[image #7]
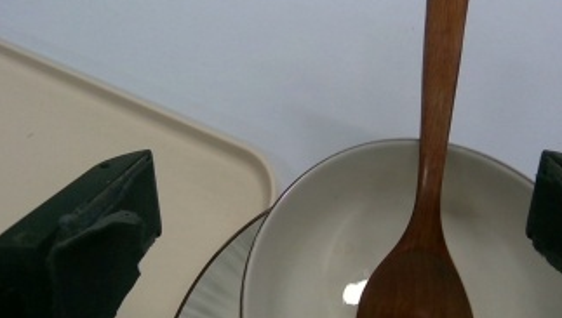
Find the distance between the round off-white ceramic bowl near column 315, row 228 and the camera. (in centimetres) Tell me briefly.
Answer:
15.4 centimetres.
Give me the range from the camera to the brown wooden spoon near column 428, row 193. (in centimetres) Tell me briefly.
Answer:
About 13.9 centimetres.
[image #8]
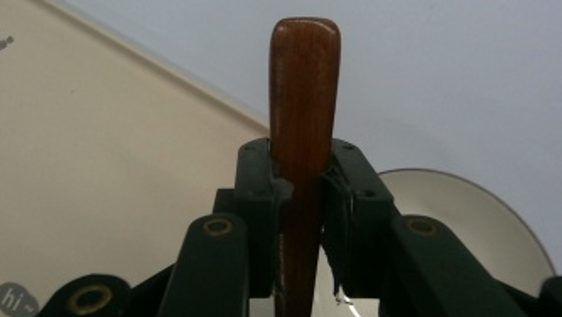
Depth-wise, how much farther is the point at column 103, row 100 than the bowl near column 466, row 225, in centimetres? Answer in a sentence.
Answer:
It's 7.0 centimetres deeper.
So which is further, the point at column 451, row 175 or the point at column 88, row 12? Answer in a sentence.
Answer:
I'd go with the point at column 88, row 12.
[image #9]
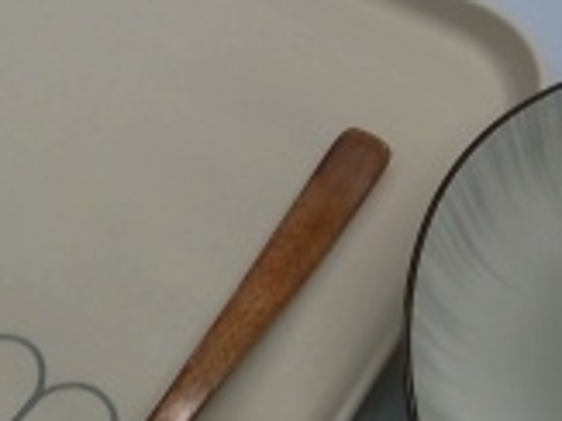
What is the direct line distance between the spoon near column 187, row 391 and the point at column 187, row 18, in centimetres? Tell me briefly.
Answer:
Close to 12.8 centimetres.
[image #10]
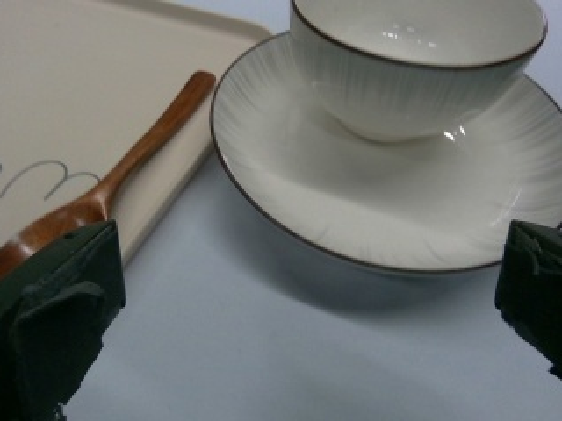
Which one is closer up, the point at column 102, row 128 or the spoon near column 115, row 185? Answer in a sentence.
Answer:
I'd say the spoon near column 115, row 185.
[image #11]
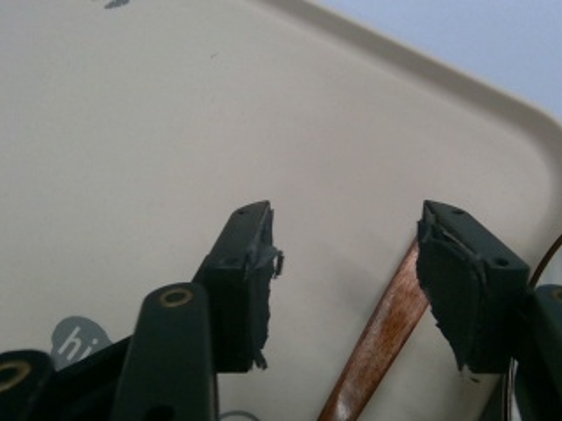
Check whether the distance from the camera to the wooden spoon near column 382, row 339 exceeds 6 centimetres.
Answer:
Yes.
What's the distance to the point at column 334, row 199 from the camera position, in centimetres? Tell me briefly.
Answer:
15.6 centimetres.
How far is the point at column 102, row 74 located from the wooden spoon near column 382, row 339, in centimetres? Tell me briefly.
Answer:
Best guess: 18.6 centimetres.
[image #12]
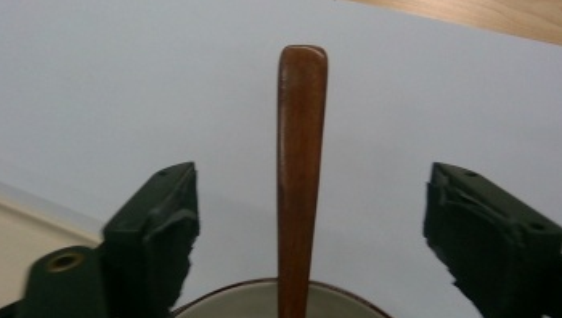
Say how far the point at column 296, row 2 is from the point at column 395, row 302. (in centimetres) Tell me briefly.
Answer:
23.5 centimetres
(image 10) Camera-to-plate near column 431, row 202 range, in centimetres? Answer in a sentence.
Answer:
The depth is 19.2 centimetres.
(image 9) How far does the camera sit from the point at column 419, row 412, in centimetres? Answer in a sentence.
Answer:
Its depth is about 14.4 centimetres.
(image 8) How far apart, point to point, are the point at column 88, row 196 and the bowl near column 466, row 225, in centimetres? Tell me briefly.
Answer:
About 23.2 centimetres apart.
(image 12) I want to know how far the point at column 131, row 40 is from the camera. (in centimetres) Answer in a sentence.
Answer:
The camera is 27.6 centimetres from the point at column 131, row 40.
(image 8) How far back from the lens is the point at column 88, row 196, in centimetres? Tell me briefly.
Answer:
Looks like 24.5 centimetres.
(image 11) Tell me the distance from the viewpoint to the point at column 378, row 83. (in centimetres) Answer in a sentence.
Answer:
I'd say 17.9 centimetres.
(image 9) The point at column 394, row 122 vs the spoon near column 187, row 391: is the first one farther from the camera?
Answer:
Yes.
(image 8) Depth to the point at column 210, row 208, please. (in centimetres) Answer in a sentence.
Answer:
The camera is 24.3 centimetres from the point at column 210, row 208.
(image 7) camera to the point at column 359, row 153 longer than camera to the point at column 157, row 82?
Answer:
No.
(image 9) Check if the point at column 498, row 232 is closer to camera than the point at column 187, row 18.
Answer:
Yes.
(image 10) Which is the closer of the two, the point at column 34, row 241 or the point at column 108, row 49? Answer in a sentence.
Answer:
The point at column 34, row 241 is nearer.
